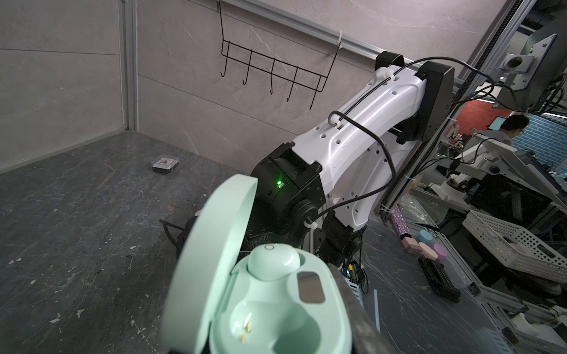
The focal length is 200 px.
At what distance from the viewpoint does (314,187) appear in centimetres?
21.1

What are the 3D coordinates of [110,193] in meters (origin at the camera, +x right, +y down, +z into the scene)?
(-0.413, 0.060, 0.473)

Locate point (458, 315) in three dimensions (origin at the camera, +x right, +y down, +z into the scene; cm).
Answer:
(44.6, 35.4, 50.5)

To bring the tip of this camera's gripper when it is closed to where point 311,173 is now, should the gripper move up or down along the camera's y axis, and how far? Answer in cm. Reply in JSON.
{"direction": "up", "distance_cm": 4.5}

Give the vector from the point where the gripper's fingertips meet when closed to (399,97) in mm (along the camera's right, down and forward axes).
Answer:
(143, -131, 149)

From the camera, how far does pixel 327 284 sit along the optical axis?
0.071 metres

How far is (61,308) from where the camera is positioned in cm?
28.7

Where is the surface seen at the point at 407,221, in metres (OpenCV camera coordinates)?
(0.512, 0.207, 0.815)

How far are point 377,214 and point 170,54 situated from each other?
3.032ft

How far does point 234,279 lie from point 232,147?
2.381 feet

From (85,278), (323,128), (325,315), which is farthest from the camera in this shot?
(85,278)

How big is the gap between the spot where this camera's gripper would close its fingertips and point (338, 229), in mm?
359

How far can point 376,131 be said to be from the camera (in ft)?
0.827

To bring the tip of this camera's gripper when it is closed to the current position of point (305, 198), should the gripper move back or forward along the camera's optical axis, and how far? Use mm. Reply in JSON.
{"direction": "forward", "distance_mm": 116}

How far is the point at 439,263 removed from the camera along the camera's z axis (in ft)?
2.018

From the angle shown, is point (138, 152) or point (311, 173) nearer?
point (311, 173)

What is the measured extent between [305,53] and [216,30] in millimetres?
282

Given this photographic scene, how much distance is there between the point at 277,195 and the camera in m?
0.207

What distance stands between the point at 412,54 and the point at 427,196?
32.42 inches

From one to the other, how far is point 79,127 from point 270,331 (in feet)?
2.707

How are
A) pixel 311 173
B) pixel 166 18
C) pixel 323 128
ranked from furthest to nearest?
pixel 166 18
pixel 323 128
pixel 311 173

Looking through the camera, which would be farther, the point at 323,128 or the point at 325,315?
the point at 323,128

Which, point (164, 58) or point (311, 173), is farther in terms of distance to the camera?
point (164, 58)

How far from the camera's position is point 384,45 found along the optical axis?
57.5 centimetres

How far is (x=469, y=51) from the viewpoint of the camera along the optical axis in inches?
21.83

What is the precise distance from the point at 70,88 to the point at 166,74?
0.826 ft

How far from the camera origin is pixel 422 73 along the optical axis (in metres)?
0.246
